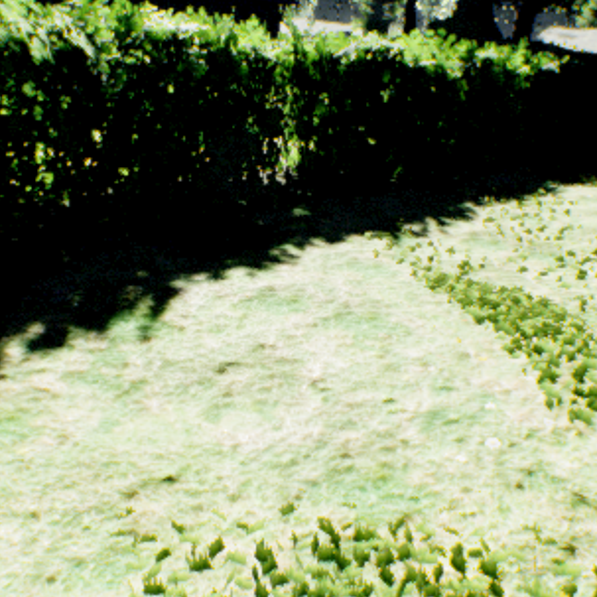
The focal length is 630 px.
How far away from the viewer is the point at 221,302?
5.50 m

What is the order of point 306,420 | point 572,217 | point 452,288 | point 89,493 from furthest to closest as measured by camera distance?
1. point 572,217
2. point 452,288
3. point 306,420
4. point 89,493

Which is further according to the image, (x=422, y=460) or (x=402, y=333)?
(x=402, y=333)

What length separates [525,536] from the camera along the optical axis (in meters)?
3.39

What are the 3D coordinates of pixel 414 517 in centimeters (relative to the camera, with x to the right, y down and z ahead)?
(61, 118, 346)

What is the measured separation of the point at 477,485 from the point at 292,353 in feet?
5.69

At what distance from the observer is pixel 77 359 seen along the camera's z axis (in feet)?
15.4

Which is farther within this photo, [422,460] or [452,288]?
[452,288]

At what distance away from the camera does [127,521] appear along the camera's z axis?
10.8 ft

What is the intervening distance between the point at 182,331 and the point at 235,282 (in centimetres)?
97

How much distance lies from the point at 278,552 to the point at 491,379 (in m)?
2.22

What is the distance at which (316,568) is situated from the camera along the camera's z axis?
120 inches

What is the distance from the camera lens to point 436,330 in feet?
17.7

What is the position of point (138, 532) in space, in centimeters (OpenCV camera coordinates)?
(-83, 121, 323)

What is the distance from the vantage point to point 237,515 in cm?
342

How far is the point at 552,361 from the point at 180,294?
3081 mm

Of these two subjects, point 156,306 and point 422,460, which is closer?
point 422,460

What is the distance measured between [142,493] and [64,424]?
2.83ft

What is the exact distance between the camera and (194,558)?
3016mm

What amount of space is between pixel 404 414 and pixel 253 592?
1.74 meters

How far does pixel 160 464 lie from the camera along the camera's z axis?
373cm

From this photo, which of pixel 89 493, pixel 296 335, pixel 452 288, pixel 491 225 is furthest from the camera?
pixel 491 225

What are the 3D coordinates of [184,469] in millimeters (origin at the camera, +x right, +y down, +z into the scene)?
(-686, 1014, 3708)
